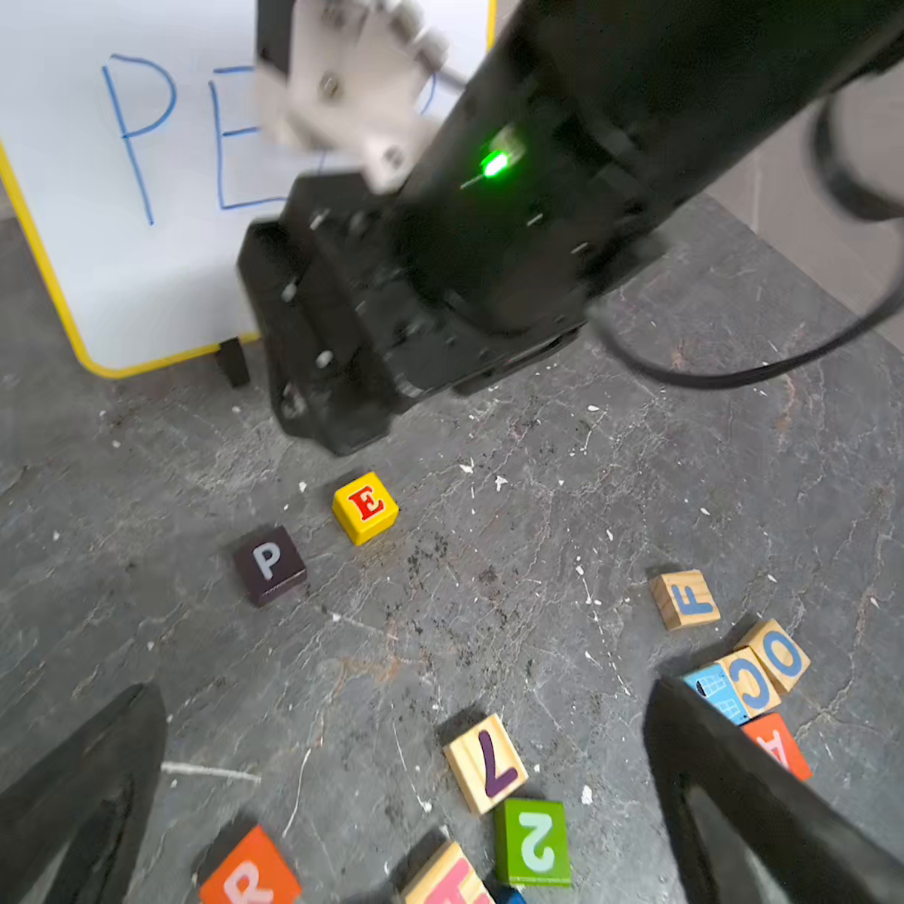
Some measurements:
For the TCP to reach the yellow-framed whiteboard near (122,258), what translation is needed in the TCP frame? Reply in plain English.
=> 15.8 centimetres to the left, 4.1 centimetres up and 23.1 centimetres forward to reach the yellow-framed whiteboard near (122,258).
